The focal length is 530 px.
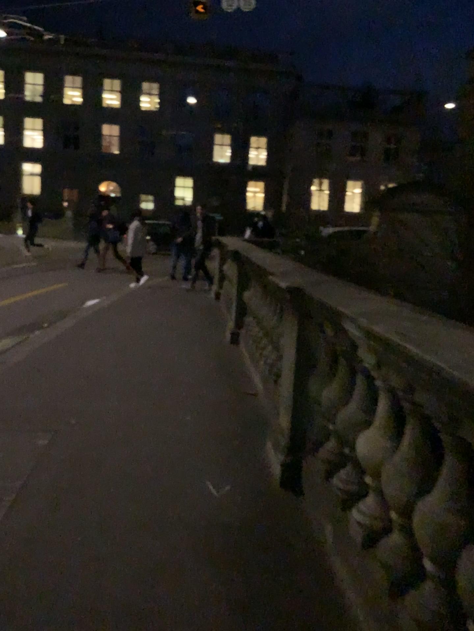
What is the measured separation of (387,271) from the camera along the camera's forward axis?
2.64 metres

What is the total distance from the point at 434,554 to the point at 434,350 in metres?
0.58

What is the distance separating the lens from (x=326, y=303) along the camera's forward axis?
2.23m

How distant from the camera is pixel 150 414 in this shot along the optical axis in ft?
11.8

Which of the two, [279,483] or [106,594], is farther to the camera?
[279,483]

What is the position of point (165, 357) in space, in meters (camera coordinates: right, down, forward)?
(-0.66, 0.46, 4.95)

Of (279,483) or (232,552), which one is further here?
(279,483)

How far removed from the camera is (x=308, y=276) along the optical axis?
2842mm

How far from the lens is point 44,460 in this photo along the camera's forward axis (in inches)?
113

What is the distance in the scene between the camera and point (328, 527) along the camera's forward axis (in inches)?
88.0

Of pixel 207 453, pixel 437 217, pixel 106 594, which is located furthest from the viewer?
pixel 207 453

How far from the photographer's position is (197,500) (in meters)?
2.53

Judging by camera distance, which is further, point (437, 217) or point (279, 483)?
point (279, 483)

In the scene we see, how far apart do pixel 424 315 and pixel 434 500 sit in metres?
0.58

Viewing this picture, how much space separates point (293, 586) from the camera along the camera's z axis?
6.48 ft

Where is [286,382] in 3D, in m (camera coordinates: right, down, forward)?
(0.31, 0.45, 3.23)

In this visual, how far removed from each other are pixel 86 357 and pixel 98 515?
2641 millimetres

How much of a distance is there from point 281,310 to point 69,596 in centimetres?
240

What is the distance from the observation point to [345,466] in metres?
2.37

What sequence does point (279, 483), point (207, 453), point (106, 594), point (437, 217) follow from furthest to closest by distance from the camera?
point (207, 453), point (279, 483), point (437, 217), point (106, 594)

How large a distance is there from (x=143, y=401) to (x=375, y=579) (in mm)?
2359

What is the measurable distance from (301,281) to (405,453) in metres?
1.13

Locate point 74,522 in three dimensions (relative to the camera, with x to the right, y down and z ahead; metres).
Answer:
(-0.70, 0.93, 2.31)
